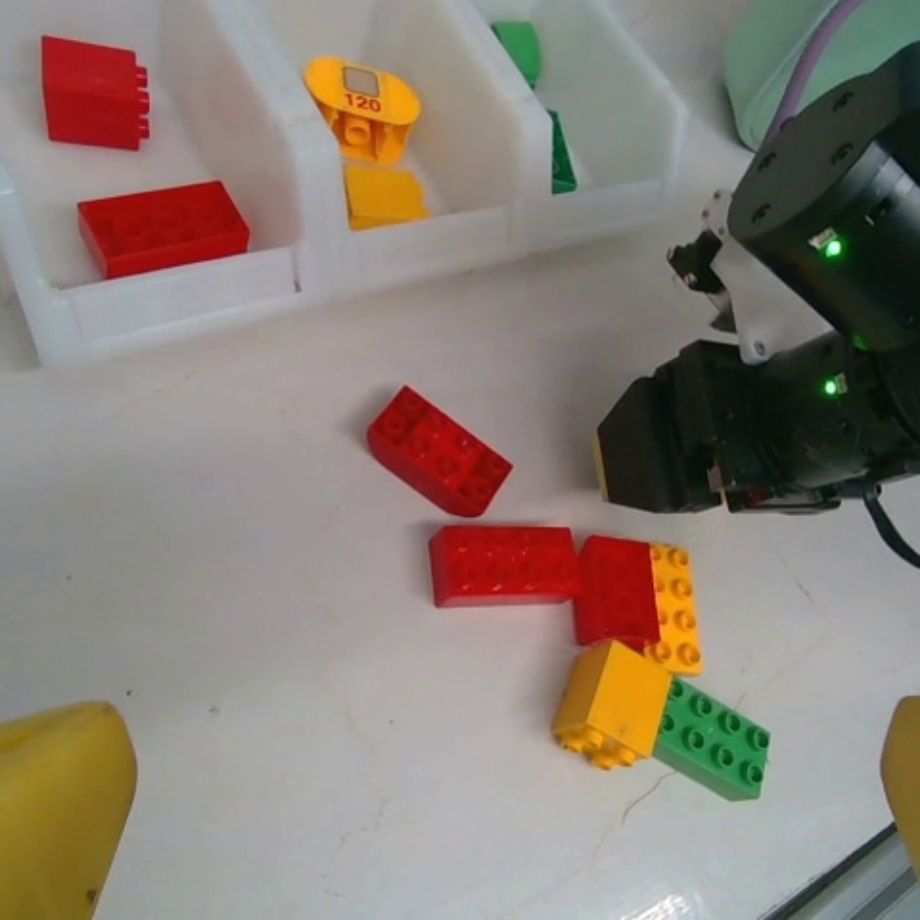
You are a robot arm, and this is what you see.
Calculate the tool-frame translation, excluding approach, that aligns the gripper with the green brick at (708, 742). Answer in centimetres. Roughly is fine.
It's 9 cm to the right and 18 cm down in the gripper's frame.
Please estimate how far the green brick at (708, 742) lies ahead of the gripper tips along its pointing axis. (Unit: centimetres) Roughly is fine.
Something like 18 cm.
